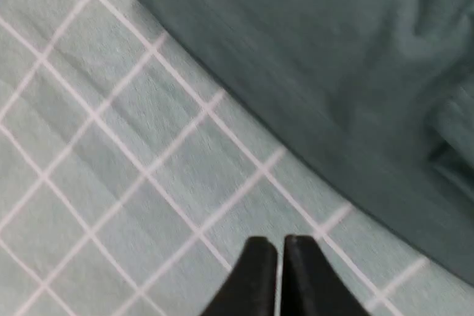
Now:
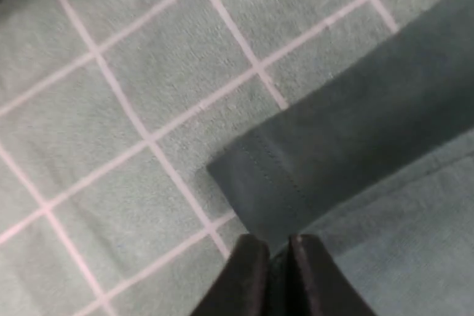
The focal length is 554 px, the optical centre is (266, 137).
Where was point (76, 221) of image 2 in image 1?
[62, 65]
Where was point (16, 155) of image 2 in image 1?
[15, 29]
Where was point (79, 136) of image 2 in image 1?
[50, 5]
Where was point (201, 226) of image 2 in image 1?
[143, 50]
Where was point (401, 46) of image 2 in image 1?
out of view
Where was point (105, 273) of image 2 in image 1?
[88, 97]
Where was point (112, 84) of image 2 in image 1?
out of view
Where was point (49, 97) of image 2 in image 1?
out of view
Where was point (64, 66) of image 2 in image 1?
out of view
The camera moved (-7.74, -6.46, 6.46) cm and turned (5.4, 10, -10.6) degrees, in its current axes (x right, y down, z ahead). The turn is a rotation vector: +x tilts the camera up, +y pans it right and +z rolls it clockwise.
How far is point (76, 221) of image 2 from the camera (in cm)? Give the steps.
Match in image 1: (62, 65)
Lens distortion: small
With the camera's turn undone = (62, 65) rotated by (-5.4, -10, 10.6) degrees = (-39, 66)
Disparity in y = 66 - 221 = -155 px
Pixels from centre = 66 - 137 = -71 px
Depth = (focal length * move down - pixels from centre * move ahead) / disparity = (554 * (-6.46) - (-71) * 6.46) / (-155) = (-3578.84 - (-458.66)) / (-155) = -3120.18 / (-155) = 20.1 cm
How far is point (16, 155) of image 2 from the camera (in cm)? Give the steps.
Match in image 1: (15, 29)
Lens distortion: small
With the camera's turn undone = (15, 29) rotated by (-5.4, -10, 10.6) degrees = (-84, 17)
Disparity in y = 17 - 155 = -138 px
Pixels from centre = 17 - 137 = -120 px
Depth = (focal length * move down - pixels from centre * move ahead) / disparity = (554 * (-6.46) - (-120) * 6.46) / (-138) = (-3578.84 - (-775.2)) / (-138) = -2803.64 / (-138) = 20.3 cm
